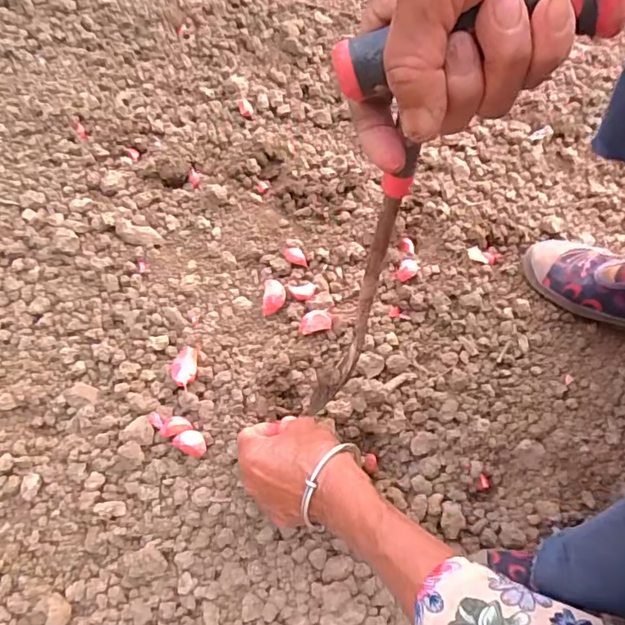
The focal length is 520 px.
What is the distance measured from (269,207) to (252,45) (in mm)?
280

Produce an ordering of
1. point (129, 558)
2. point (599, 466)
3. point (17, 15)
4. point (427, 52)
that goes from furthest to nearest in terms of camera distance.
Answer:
1. point (17, 15)
2. point (599, 466)
3. point (129, 558)
4. point (427, 52)

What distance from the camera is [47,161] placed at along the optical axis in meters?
0.625

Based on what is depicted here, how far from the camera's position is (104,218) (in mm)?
579

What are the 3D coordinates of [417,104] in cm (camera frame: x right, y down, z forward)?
(4.4, -8.7, 22.0)

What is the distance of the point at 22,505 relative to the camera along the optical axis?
17.92 inches

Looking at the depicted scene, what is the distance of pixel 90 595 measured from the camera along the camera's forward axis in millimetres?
422

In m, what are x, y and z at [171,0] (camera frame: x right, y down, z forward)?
(-0.208, -0.459, 0.772)

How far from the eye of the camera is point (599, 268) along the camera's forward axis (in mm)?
530

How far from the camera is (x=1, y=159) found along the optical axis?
0.628 meters

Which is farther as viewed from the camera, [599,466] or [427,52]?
[599,466]

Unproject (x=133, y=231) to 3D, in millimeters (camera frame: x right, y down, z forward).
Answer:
(-195, -88, 572)

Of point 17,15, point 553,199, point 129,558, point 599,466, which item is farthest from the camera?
point 17,15

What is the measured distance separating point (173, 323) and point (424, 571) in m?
0.341

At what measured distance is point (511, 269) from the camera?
0.571 metres

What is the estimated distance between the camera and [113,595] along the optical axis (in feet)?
1.385

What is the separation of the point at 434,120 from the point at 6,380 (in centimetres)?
46.9

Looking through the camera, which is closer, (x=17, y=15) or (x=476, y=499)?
(x=476, y=499)

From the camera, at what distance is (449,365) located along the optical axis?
0.520 m

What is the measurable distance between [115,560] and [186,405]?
13.8 centimetres

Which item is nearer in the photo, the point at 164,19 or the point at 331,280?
the point at 331,280

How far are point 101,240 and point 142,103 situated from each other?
213 mm

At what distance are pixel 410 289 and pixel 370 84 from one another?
12.99 inches
